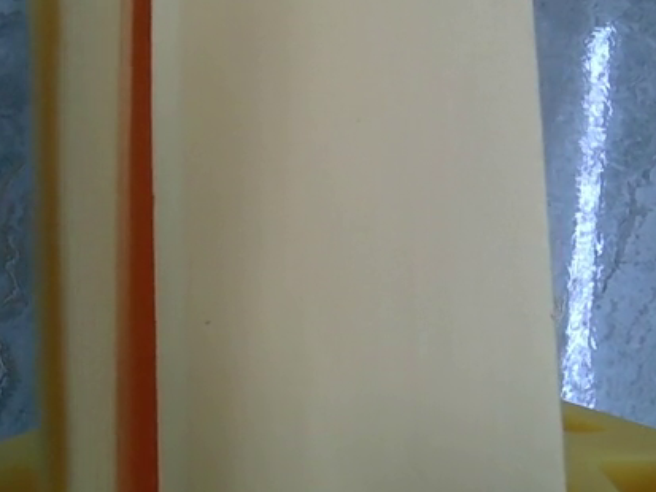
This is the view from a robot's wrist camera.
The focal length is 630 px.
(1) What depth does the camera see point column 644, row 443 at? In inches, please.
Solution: 2.9 inches
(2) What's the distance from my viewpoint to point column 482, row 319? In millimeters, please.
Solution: 61 millimeters
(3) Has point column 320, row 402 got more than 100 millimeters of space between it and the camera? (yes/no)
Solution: no
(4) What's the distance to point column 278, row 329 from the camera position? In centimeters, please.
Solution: 5.8 centimeters
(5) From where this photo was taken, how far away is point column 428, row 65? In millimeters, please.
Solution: 61 millimeters
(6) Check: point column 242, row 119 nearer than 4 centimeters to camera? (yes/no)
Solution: no
